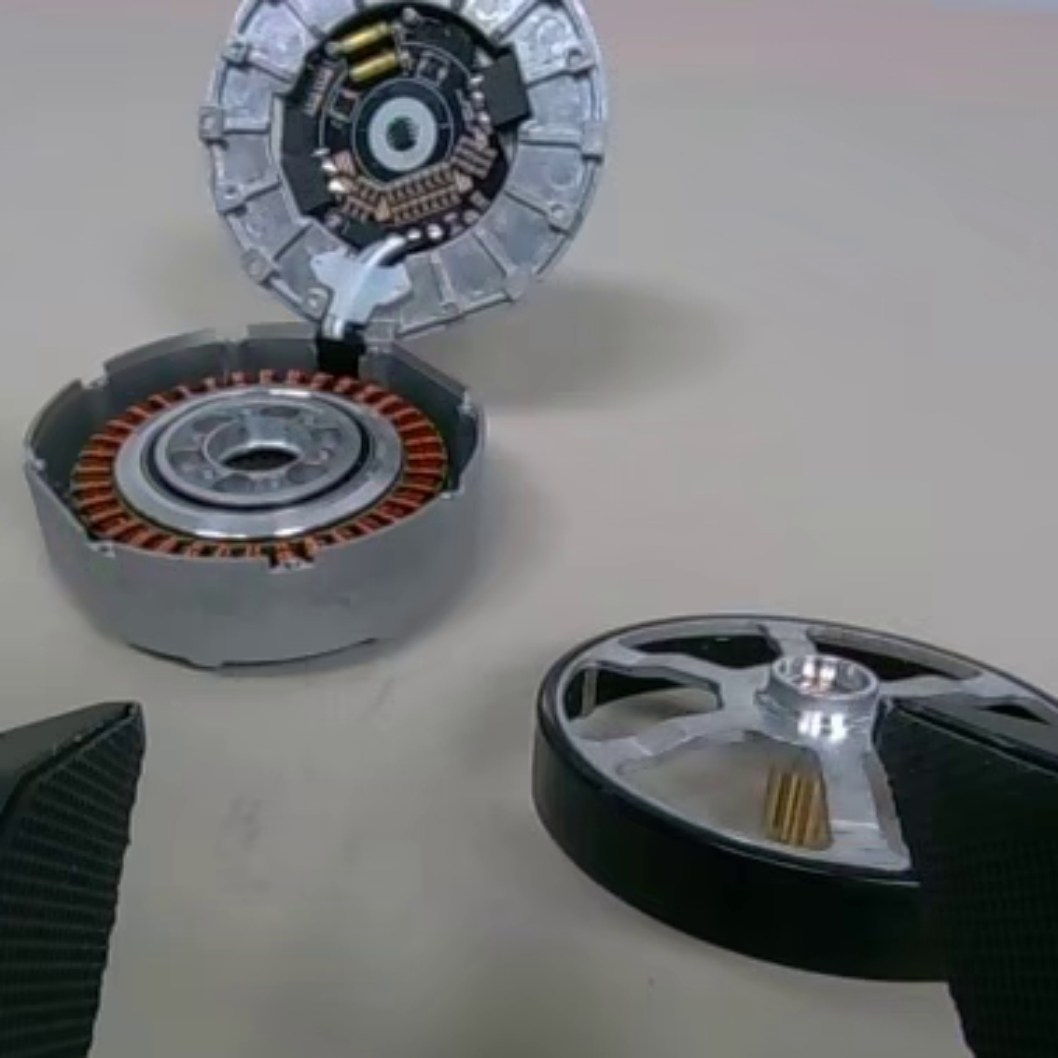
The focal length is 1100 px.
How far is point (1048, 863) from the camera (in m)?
0.076
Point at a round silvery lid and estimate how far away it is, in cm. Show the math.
Position in the image: (404, 113)
Edge pixels: (205, 144), (603, 144)
Size in pixels = 603 - 205 = 398 px
Physical size ≈ 8.9 cm
Distance from the camera = focal length · physical size / size in pixels = 1100 · 8.9 / 398 = 24.6 cm
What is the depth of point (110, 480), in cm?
22.5
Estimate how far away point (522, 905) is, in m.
0.173
